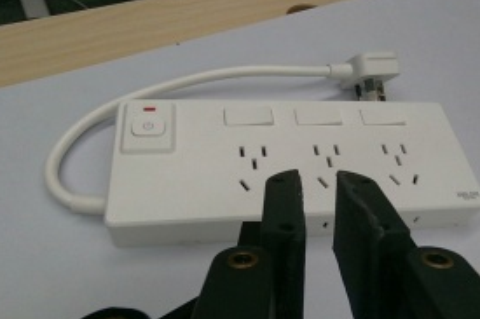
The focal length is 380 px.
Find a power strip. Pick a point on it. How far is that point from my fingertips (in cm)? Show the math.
Where the fingertips would meet: pixel (323, 225), depth ≈ 11.4 cm
Power strip: pixel (199, 149), depth ≈ 21.5 cm
Ahead = object depth − fingertip depth = 21.5 − 11.4 = 10.1 cm
Right of the fingertips ≈ -6.2 cm
Down from the fingertips ≈ -3.7 cm
Total distance = √(ahead² + right² + down²) = √(10.1² + (-6.2)² + (-3.7)²) = 12.4 cm
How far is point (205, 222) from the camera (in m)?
0.20
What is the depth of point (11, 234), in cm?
19.7
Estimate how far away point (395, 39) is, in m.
0.34
